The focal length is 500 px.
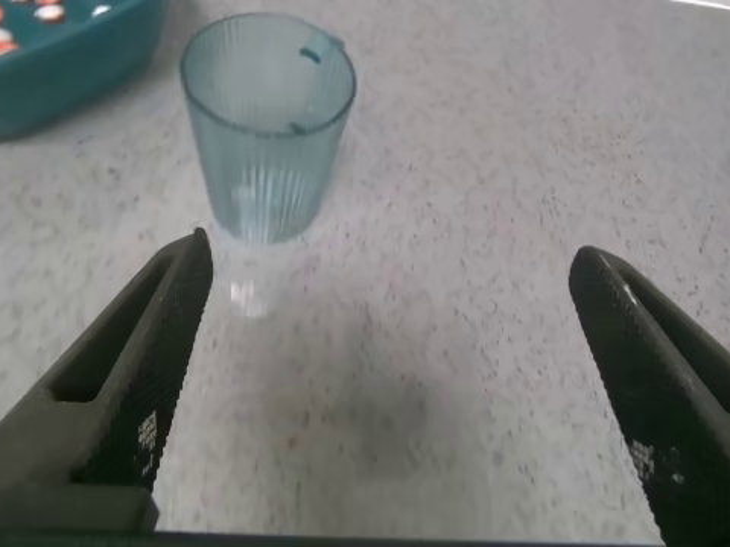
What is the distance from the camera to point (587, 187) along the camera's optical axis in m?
0.398

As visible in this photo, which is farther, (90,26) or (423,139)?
(423,139)

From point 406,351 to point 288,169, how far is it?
5.14 inches

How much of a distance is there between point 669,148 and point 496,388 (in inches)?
11.69

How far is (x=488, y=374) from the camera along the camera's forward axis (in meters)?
0.306

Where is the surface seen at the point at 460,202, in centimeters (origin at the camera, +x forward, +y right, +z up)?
(36.5, 6.9, 5.2)

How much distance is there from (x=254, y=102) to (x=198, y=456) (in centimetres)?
20.5

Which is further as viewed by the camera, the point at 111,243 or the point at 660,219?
the point at 660,219

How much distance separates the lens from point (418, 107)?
1.319 feet

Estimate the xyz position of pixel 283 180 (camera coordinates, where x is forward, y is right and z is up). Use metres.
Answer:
(0.252, -0.042, 0.048)

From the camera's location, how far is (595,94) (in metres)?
0.456

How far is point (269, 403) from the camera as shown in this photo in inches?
10.65

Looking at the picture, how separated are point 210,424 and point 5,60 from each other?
0.699 feet

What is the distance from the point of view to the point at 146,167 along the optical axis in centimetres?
32.3

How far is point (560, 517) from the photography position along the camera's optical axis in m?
0.275

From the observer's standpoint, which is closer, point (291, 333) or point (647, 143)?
point (291, 333)

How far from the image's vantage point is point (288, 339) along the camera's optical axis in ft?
0.950
